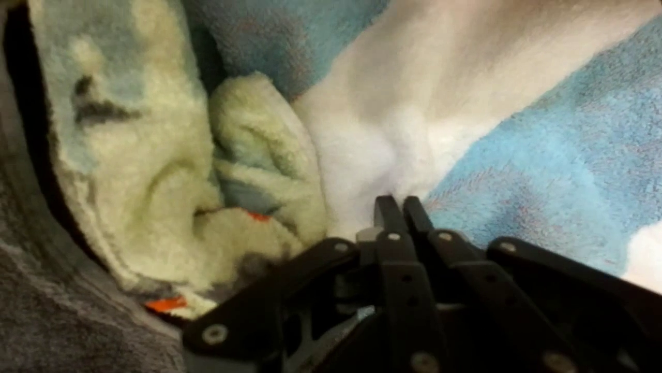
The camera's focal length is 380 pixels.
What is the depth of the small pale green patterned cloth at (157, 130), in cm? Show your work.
Actual span ≈ 6.9 cm
Endpoints: (63, 190), (242, 77)
Span in pixels = √((242 - 63)² + (190 - 77)²) = 212 px
Distance from the camera = focal length · actual span / span in pixels = 380 · 6.9 / 212 = 12.4 cm
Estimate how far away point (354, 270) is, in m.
0.120
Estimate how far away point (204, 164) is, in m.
0.125
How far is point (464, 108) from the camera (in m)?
0.175
